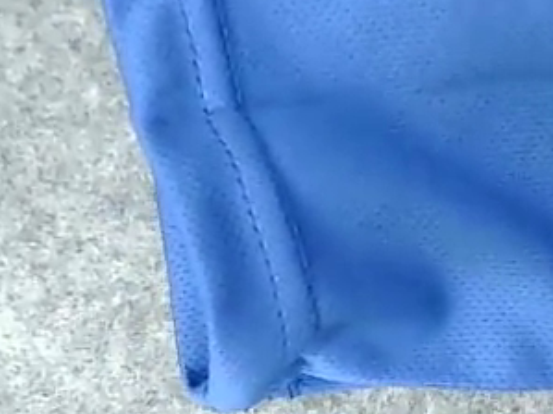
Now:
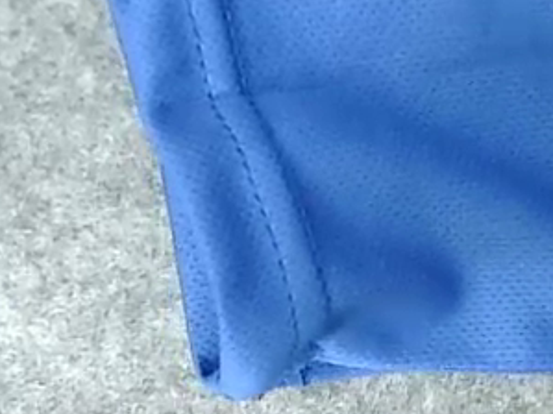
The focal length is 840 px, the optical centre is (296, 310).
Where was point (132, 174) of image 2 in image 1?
[135, 188]
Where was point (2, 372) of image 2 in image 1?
[6, 383]
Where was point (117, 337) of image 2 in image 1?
[120, 349]
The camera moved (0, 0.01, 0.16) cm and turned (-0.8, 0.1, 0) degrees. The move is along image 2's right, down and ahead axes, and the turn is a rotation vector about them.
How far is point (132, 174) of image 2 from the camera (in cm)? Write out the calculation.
Same point in image 1: (135, 188)
Lens distortion: small
Corrected for the turn = (135, 188) rotated by (0.8, -0.1, 0) degrees = (133, 176)
Parallax in y = 176 - 174 = 2 px, too small to triangulate
Depth ≈ 16.3 cm
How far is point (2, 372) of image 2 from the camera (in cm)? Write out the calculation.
Same point in image 1: (6, 383)
Lens distortion: small
Corrected for the turn = (6, 383) rotated by (0.8, -0.1, 0) degrees = (5, 371)
Parallax in x = 5 - 2 = 3 px, too small to triangulate
Depth ≈ 18.0 cm
